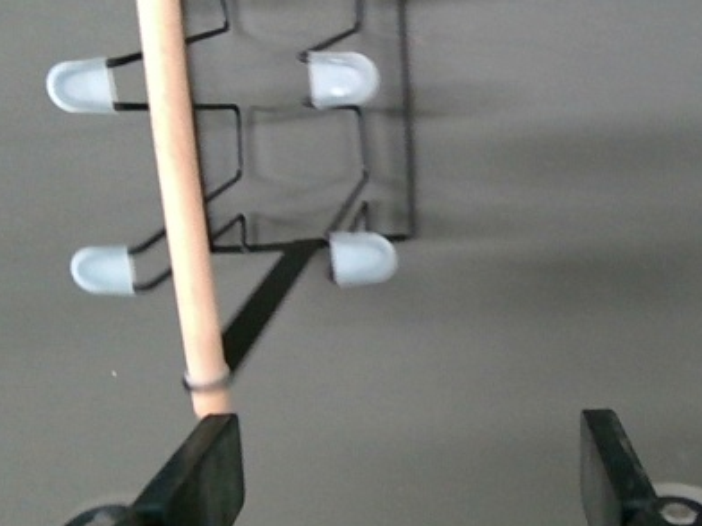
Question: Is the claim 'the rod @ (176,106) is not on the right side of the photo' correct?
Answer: Yes.

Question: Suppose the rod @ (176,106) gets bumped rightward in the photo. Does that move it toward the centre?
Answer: Yes.

